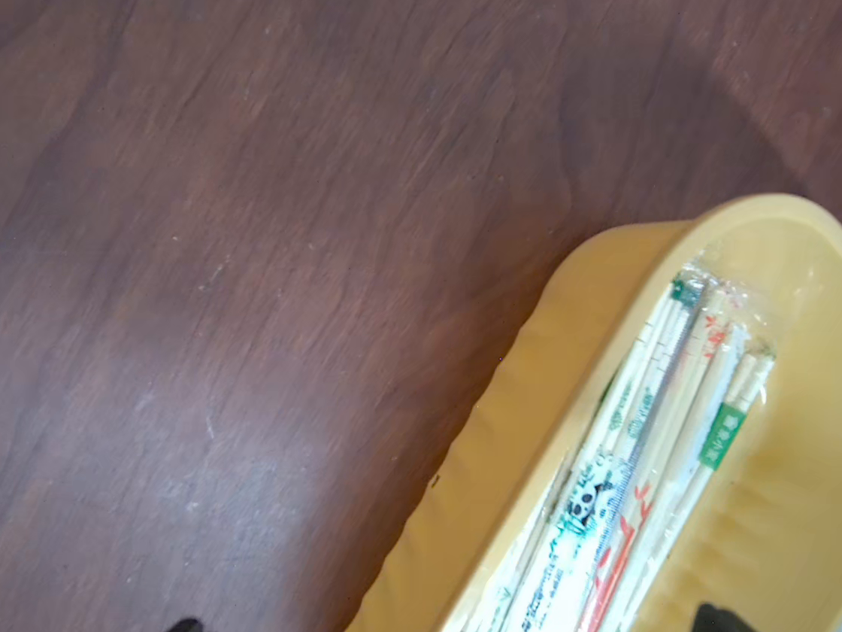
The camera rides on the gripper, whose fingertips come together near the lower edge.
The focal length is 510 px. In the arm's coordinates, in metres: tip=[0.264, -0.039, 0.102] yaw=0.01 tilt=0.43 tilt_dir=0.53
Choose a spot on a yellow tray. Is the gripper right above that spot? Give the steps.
Yellow tray: pixel (804, 506)
Where the gripper would land: (368, 425)
Error right in the picture ~ 0.183 m
Error up in the picture ~ -0.055 m
Picture right, in the arm's axes = (cos(yaw), sin(yaw)) = (cos(0.01), sin(0.01)) = (1.000, 0.010)
Picture up, in the arm's axes = (-sin(yaw), cos(yaw)) = (-0.010, 1.000)
Move = error right * picture right + error up * picture up = 0.183 * (1.000, 0.010) + (-0.055) * (-0.010, 1.000) = (0.184, -0.053) m
Target = tip + move = (0.264, -0.039) + (0.184, -0.053) = (0.448, -0.092) m
Length of the move = sqrt(0.184**2 + (-0.053)**2) = 0.191 m
Lined up (within 0.02 m)? 0.191 >= 0.02, so no
